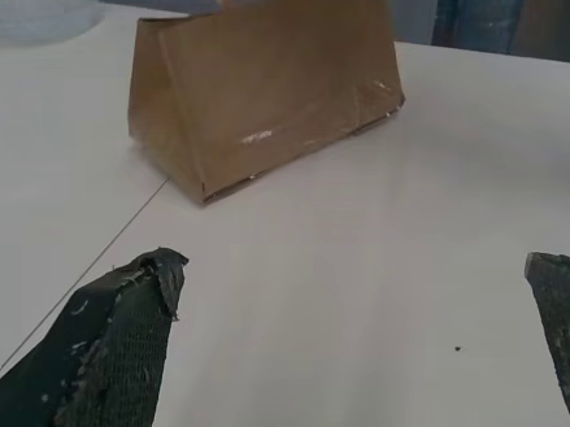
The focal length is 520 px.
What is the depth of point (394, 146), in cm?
42.7
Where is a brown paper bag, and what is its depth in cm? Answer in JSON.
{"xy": [244, 87], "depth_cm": 35.6}
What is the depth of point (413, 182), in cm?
39.2
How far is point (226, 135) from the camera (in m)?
0.359
